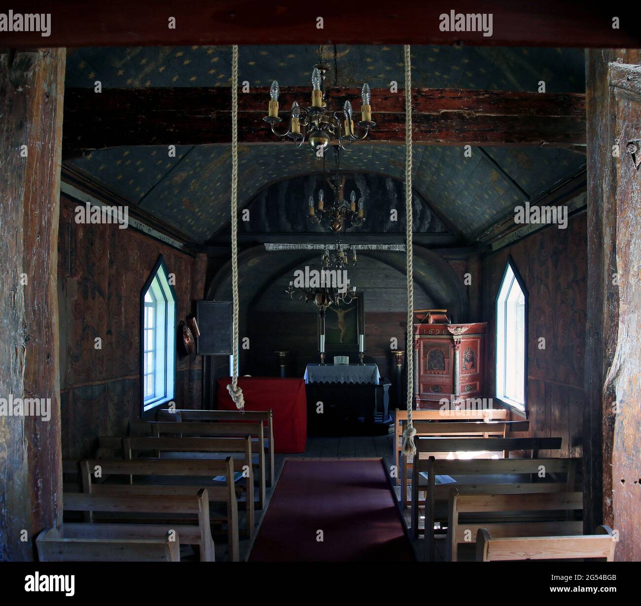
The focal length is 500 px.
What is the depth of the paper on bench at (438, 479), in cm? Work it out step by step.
Edge pixels: (419, 475), (456, 481)
Physical size ≈ 36.7 cm
Size in the image = √((456 - 419)² + (481 - 475)²) = 37 px
Depth = focal length · physical size / size in the image = 500 · 36.7 / 37 = 495.9 cm
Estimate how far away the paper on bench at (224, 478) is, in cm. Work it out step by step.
Edge pixels: (212, 480), (243, 473)
Physical size ≈ 31.3 cm
Size in the image = √((243 - 212)² + (480 - 473)²) = 32 px
Depth = focal length · physical size / size in the image = 500 · 31.3 / 32 = 489.1 cm
